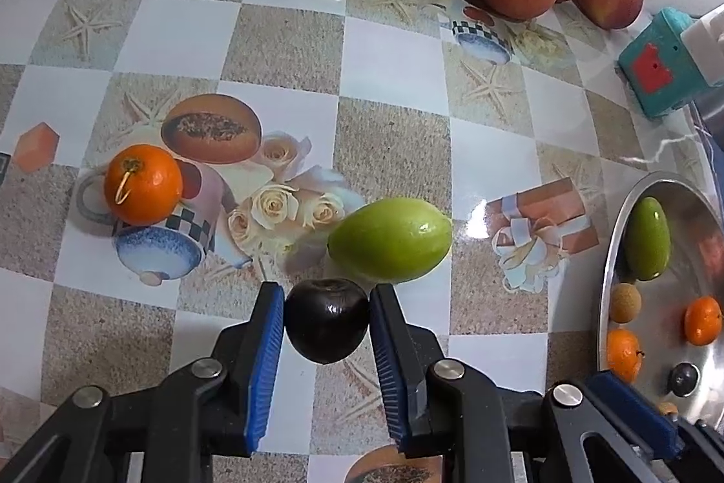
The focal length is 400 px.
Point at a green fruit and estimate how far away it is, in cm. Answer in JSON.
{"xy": [396, 240], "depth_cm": 16.1}
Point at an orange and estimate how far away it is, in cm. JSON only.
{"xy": [144, 178], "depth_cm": 15.7}
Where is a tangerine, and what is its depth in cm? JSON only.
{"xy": [625, 354], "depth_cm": 16.4}
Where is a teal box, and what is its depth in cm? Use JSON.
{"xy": [650, 61], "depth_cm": 25.5}
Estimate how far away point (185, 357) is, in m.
0.16
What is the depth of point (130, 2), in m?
0.22
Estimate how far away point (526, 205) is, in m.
0.22
